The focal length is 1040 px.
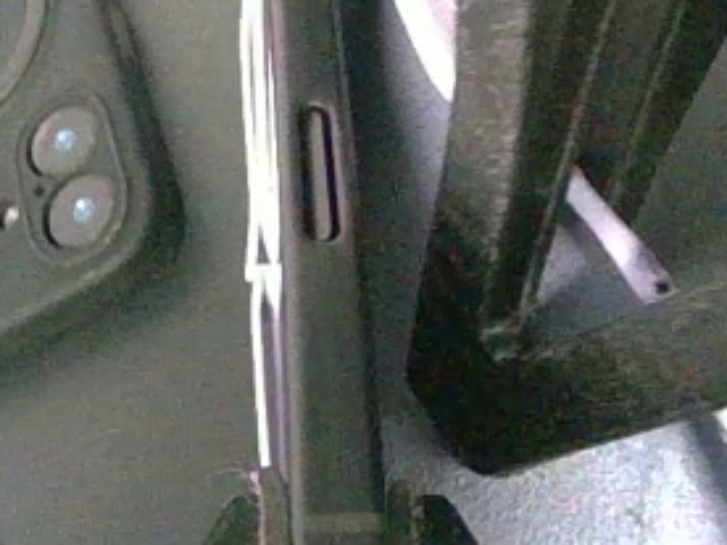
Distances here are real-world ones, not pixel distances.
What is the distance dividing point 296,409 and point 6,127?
0.15 meters

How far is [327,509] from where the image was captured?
0.274 ft

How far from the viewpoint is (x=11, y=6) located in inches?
8.81

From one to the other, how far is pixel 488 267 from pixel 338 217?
0.050 ft

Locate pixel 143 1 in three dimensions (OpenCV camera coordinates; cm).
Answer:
(-4.9, -6.1, 22.7)

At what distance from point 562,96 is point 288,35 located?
35mm

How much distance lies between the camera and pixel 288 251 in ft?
0.33

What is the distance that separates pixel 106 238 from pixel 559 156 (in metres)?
0.12

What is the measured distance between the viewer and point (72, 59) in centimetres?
21.3

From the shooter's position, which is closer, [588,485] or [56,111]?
[588,485]

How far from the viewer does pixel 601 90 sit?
0.10 m

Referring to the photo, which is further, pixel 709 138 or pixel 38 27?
pixel 38 27

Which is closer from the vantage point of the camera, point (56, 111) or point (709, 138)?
point (709, 138)

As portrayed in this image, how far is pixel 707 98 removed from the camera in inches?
6.95

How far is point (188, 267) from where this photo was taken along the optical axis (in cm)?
20.2

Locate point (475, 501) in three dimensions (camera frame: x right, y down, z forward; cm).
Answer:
(1.4, 2.8, 12.9)

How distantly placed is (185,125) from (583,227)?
0.12 meters

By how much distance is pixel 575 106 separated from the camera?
0.318 feet

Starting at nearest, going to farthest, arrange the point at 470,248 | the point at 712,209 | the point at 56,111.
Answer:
the point at 470,248, the point at 712,209, the point at 56,111

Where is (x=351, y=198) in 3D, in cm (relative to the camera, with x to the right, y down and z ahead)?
(-0.1, -0.7, 10.2)

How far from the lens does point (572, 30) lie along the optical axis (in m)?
0.09

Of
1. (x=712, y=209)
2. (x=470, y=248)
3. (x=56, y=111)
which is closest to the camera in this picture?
(x=470, y=248)

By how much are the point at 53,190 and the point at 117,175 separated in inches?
0.57
